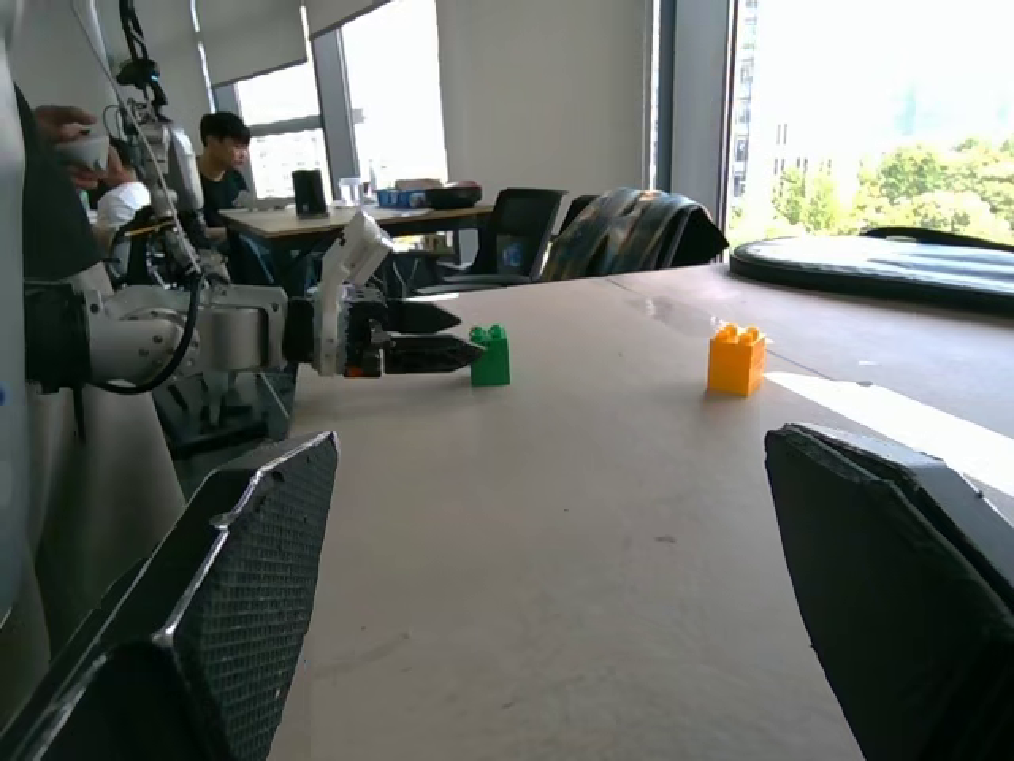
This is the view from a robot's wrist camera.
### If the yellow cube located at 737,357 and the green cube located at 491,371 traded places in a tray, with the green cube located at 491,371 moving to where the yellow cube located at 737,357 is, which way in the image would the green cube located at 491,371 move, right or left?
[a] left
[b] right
b

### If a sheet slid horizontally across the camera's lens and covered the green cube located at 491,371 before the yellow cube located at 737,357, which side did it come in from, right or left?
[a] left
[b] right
a

